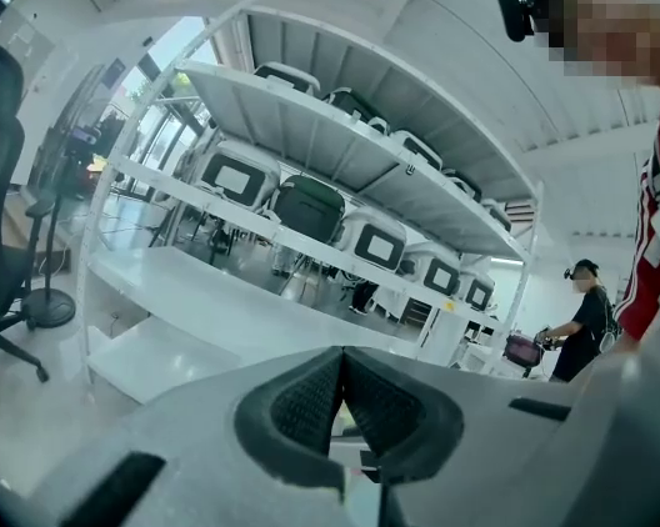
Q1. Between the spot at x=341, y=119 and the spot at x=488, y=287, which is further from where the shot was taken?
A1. the spot at x=488, y=287

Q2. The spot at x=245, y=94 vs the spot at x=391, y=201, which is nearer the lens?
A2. the spot at x=245, y=94

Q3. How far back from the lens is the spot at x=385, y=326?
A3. around 3180 mm

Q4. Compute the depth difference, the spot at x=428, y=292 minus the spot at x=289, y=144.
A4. around -213 mm

